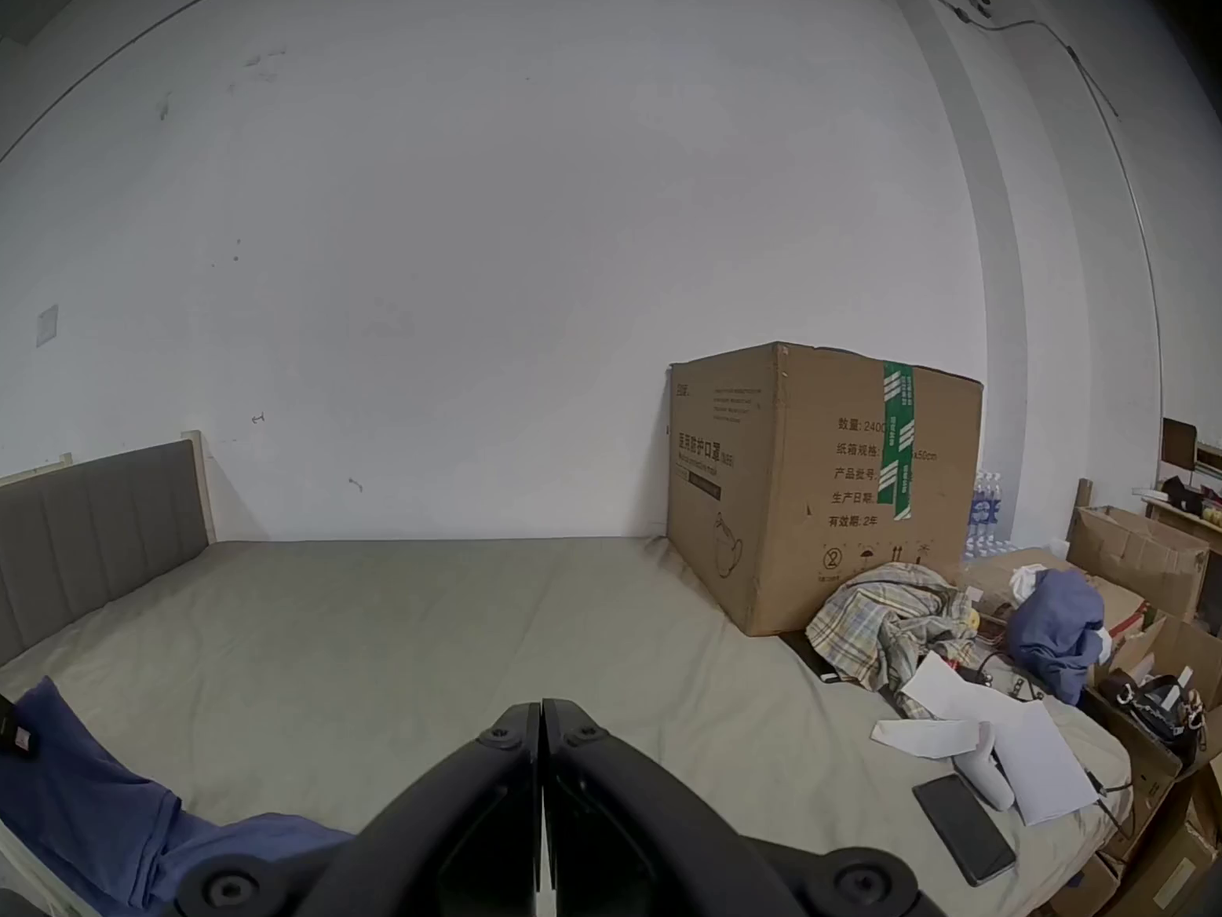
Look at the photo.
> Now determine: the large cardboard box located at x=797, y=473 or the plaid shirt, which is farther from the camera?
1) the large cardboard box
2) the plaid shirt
1)
